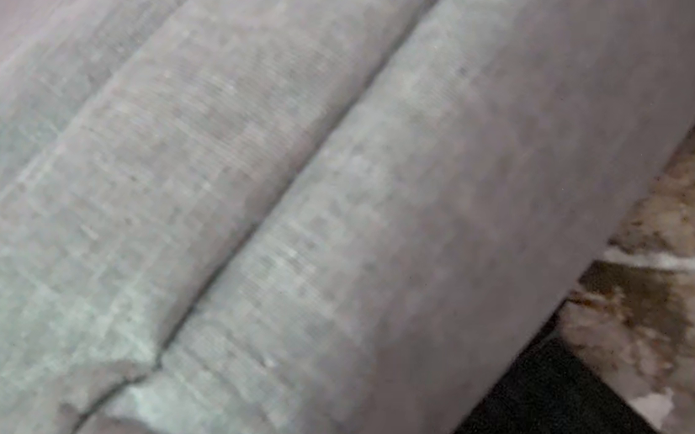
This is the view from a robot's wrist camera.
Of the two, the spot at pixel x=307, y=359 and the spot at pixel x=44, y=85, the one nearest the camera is the spot at pixel x=307, y=359.
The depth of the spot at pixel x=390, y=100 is 8.3cm.
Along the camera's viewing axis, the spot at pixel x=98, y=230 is 7.0cm out.
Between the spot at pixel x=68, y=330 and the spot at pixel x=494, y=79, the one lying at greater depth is the spot at pixel x=494, y=79.
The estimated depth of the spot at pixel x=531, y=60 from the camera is 9.0cm.
